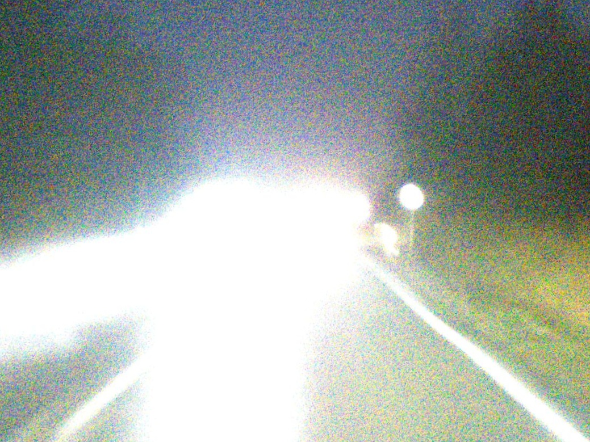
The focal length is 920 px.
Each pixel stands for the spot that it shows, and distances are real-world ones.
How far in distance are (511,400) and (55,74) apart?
37.3 metres

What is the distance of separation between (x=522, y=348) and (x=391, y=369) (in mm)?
2475

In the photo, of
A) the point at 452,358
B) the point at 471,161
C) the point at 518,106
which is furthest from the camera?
the point at 518,106

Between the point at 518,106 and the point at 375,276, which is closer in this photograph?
the point at 375,276

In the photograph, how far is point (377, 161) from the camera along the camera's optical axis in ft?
118

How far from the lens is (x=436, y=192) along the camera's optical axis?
117 feet

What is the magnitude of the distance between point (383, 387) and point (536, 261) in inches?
738

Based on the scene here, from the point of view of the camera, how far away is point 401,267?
118 feet

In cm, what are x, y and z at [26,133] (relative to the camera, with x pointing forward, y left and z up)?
(3622, 1038, 325)

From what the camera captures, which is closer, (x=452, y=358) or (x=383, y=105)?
(x=452, y=358)

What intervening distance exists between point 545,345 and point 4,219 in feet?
76.2

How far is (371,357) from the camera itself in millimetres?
10487

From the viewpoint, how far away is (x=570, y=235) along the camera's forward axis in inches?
973

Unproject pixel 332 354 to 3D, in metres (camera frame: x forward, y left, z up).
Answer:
(10.33, -0.43, -1.44)

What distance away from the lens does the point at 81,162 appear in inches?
1721

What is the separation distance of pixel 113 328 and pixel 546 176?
1971 centimetres

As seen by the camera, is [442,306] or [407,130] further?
[407,130]

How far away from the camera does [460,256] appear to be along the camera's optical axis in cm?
3566

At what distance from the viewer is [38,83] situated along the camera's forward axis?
137 ft

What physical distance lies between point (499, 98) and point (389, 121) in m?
8.28

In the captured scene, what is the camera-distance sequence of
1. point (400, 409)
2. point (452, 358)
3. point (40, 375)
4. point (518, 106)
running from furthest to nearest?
1. point (518, 106)
2. point (452, 358)
3. point (40, 375)
4. point (400, 409)

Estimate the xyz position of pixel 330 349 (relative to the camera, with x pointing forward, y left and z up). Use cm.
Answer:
(1077, -41, -143)

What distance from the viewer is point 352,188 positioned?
36.3m
